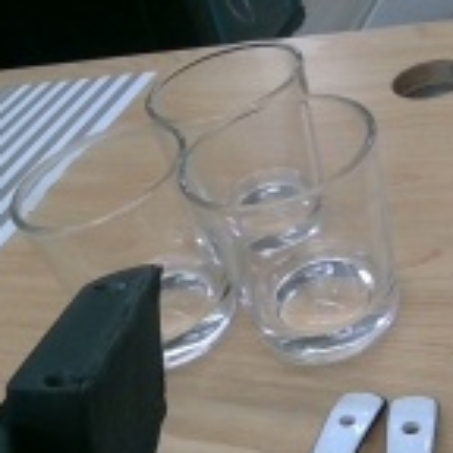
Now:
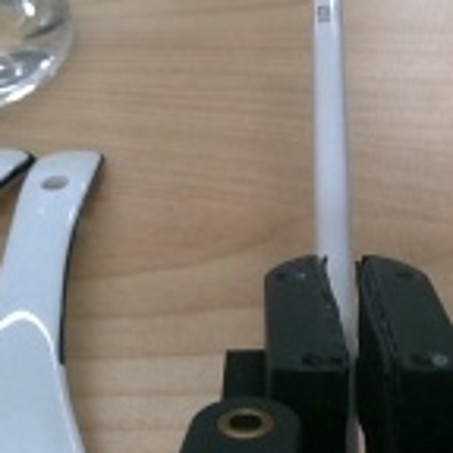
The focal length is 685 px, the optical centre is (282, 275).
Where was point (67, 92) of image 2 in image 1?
[398, 343]
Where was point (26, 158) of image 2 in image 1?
[382, 402]
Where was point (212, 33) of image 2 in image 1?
out of view
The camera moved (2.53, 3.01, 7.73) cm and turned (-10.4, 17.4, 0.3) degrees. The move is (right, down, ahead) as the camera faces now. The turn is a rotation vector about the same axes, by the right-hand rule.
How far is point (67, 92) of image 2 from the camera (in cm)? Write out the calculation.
Same point in image 1: (398, 343)
Lens distortion: small
Without the rotation = (398, 343) rotated by (10.4, -17.4, -0.3) degrees = (188, 217)
Parallax in y = 217 − 92 = 125 px
Pixels from centre = 217 − 275 = -58 px
Depth = (focal length × move down − pixels from centre × move ahead) ÷ parallax = (685 × 3.01 − (-58) × 7.73) ÷ 125 = (2061.85 − (-448.34)) ÷ 125 = 2510.19 ÷ 125 = 20.1 cm
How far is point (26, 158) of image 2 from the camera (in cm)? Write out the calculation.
Same point in image 1: (382, 402)
Lens distortion: small
Without the rotation = (382, 402) rotated by (10.4, -17.4, -0.3) degrees = (172, 275)
Parallax in x = 172 − 26 = 146 px
Pixels from centre = 172 − 282 = -110 px
Depth = (focal length × move right − pixels from centre × move ahead) ÷ parallax = (685 × 2.53 − (-110) × 7.73) ÷ 146 = (1733.05 − (-850.3)) ÷ 146 = 2583.35 ÷ 146 = 17.7 cm
